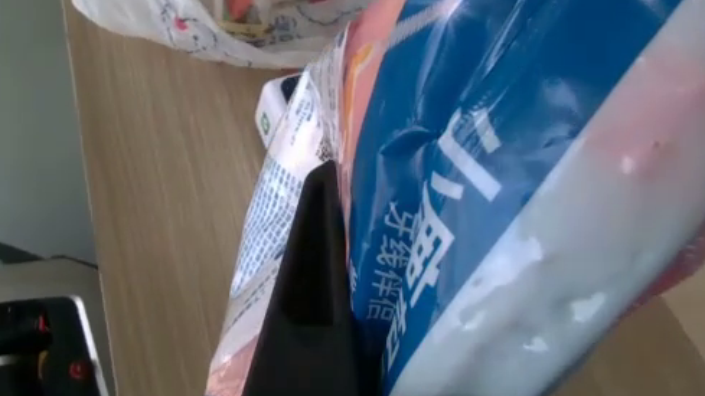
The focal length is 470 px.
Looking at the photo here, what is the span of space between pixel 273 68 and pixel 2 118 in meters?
1.107

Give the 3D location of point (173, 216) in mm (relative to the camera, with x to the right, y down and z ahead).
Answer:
(-150, 16, 385)

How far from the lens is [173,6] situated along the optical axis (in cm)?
41.4

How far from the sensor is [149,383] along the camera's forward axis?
1.048 ft

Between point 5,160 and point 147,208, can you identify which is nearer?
point 147,208

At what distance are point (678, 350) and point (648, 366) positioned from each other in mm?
43

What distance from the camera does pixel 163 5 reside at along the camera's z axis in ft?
1.380

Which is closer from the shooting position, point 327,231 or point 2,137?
point 327,231

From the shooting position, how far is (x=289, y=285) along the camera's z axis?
78 mm

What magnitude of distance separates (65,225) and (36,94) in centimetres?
43.7

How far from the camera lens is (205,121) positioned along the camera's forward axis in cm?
44.1

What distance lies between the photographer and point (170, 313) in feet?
1.136

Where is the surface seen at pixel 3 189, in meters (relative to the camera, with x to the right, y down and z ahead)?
(-0.851, -0.022, 1.076)

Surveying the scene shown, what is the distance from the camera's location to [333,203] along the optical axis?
92mm

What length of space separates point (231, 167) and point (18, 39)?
1.325 meters

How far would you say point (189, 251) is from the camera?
1.227ft

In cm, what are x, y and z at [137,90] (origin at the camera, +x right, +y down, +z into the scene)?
(-20.7, -10.5, 44.0)

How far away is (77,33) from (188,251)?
26.5cm

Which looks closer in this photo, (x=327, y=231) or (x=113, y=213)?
(x=327, y=231)

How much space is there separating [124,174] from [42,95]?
1.098m

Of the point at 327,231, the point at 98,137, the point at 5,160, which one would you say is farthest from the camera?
the point at 5,160

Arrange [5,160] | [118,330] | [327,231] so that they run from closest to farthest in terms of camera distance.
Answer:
[327,231] → [118,330] → [5,160]

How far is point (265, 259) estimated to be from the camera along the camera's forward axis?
0.118 metres
